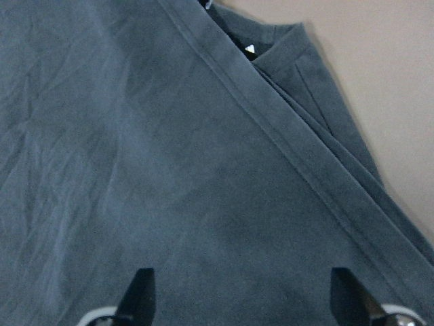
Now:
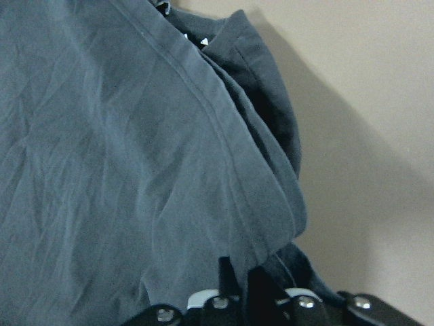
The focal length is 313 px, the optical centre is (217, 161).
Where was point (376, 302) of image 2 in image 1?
on the gripper
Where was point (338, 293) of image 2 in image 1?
on the gripper
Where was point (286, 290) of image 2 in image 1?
on the gripper
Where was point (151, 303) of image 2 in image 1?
out of view
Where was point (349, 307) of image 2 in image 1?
on the gripper
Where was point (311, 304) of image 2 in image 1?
on the gripper
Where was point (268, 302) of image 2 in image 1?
on the gripper
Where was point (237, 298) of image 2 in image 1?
on the gripper
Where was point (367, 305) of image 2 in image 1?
on the gripper
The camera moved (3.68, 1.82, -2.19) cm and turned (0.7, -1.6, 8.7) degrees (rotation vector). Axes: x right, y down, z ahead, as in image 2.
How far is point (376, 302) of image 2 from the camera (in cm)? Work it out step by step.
Same point in image 1: it moves with the camera, so can't triangulate
Depth by eye ≈ 10.2 cm
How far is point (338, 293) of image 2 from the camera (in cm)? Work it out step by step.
Same point in image 1: it moves with the camera, so can't triangulate
Depth by eye ≈ 11.6 cm
